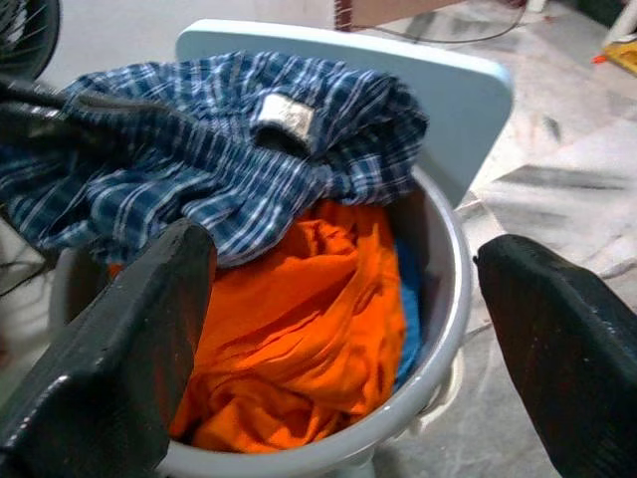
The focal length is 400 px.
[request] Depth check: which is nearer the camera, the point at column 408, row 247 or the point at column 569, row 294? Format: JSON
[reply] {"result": "point at column 569, row 294"}
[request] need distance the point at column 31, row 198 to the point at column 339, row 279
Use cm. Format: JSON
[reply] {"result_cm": 19.7}
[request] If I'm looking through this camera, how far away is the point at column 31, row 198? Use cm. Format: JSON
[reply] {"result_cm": 24.0}
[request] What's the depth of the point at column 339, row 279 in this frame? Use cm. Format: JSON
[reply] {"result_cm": 27.9}
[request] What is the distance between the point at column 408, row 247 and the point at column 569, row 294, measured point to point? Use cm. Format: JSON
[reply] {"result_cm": 32.2}
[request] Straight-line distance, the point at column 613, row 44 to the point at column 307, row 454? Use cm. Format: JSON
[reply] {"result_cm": 175.9}
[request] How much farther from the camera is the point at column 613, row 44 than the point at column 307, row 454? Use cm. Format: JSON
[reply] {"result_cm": 118.1}
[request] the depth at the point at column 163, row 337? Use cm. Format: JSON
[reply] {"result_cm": 6.8}
